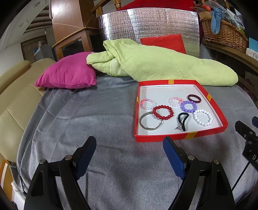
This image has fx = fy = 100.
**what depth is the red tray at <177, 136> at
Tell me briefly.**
Roughly 8.0 inches.

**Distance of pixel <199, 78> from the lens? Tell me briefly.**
Pixel <199, 78> sits about 14.3 inches away.

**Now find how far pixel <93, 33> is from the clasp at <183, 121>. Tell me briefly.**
I'd say 40.9 inches.

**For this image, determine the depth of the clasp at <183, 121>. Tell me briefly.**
The camera is 9.0 inches from the clasp at <183, 121>.

